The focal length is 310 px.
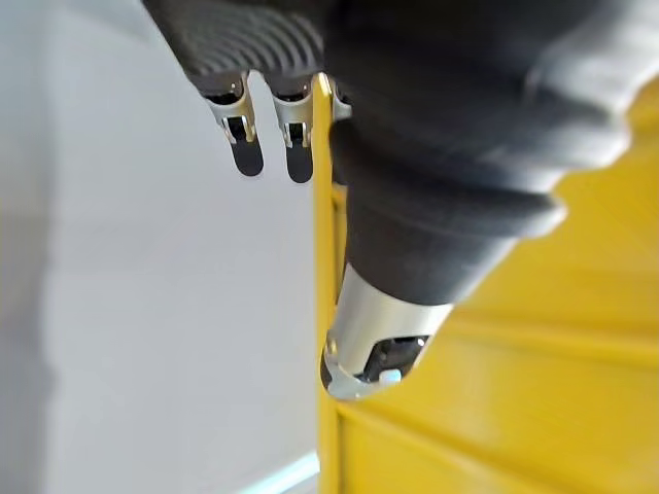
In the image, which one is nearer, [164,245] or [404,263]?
[404,263]

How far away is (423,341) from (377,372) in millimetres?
25

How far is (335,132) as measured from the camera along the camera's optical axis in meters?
0.066

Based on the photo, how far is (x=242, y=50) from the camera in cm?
6.5

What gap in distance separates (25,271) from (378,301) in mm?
638

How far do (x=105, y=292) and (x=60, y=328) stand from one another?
0.083 m

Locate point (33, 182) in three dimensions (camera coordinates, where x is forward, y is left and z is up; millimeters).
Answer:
(497, 490, 116)

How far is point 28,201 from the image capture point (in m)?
0.490

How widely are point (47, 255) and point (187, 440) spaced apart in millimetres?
439

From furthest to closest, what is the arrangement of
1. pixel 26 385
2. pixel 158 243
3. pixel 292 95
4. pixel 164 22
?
pixel 158 243
pixel 26 385
pixel 292 95
pixel 164 22

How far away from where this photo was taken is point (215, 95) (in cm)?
10.1

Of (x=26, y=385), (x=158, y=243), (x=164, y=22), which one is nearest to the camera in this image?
(x=164, y=22)

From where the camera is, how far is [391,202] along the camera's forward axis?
6.0 centimetres

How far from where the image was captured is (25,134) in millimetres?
492

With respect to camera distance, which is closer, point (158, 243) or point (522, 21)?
point (522, 21)

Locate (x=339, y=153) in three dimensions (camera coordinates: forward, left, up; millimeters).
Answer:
(65, 0, 21)

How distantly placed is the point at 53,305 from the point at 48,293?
0.019 meters

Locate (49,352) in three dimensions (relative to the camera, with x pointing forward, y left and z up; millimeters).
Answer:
(497, 463, -157)

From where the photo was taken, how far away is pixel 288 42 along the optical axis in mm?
60

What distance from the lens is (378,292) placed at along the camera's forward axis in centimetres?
8.4

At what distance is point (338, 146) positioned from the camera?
0.213 ft

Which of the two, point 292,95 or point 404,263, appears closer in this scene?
point 404,263

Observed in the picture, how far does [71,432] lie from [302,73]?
27.65 inches
